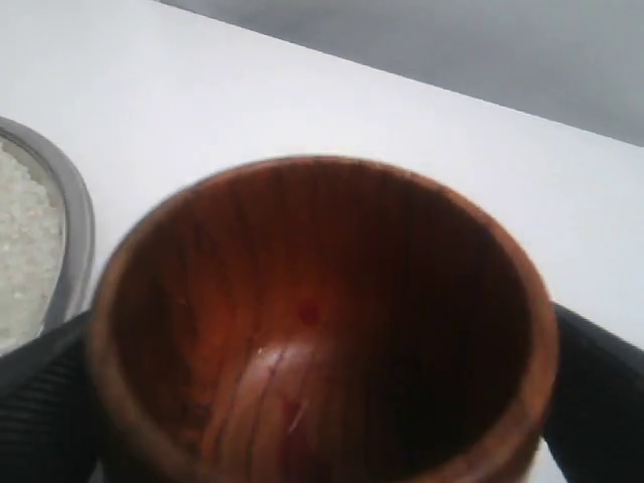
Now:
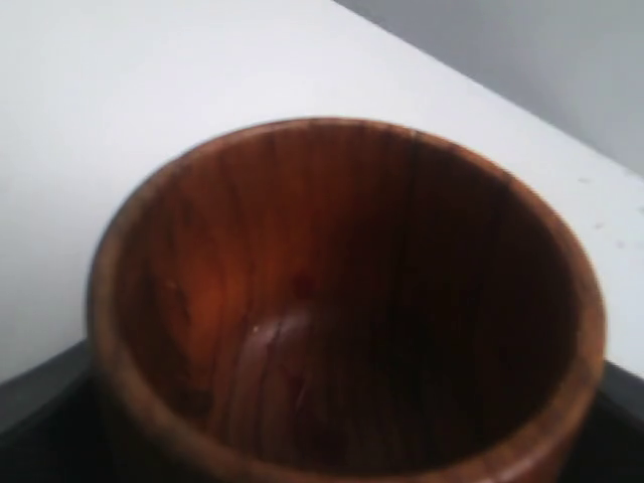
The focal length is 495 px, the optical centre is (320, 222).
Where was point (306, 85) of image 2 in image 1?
[397, 135]
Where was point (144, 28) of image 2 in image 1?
[239, 109]
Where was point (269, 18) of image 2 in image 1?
[353, 88]
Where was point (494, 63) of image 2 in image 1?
[597, 93]
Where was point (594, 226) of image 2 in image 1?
out of view
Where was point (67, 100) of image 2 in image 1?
[173, 169]
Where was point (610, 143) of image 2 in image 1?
out of view
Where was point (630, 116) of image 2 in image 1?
out of view
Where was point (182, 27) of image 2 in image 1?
[274, 104]
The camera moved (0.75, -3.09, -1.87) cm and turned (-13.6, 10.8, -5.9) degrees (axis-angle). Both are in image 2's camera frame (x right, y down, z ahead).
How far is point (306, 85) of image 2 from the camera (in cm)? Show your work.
Match in image 1: (397, 135)
Lens distortion: small
With the camera's turn undone = (397, 135) rotated by (13.6, -10.8, 5.9) degrees = (320, 12)
Disparity in y = 12 - 85 = -73 px
Pixels from centre = 12 - 222 = -210 px
Depth = (focal length * move down - pixels from centre * move ahead) / disparity = (495 * (-3.09) - (-210) * (-1.87)) / (-73) = (-1529.55 - 392.7) / (-73) = -1922.25 / (-73) = 26.3 cm
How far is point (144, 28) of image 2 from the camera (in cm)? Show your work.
Match in image 1: (239, 109)
Lens distortion: small
With the camera's turn undone = (239, 109) rotated by (13.6, -10.8, 5.9) degrees = (147, -49)
Disparity in y = -49 - 28 = -77 px
Pixels from centre = -49 - 222 = -271 px
Depth = (focal length * move down - pixels from centre * move ahead) / disparity = (495 * (-3.09) - (-271) * (-1.87)) / (-77) = (-1529.55 - 506.77) / (-77) = -2036.32 / (-77) = 26.4 cm
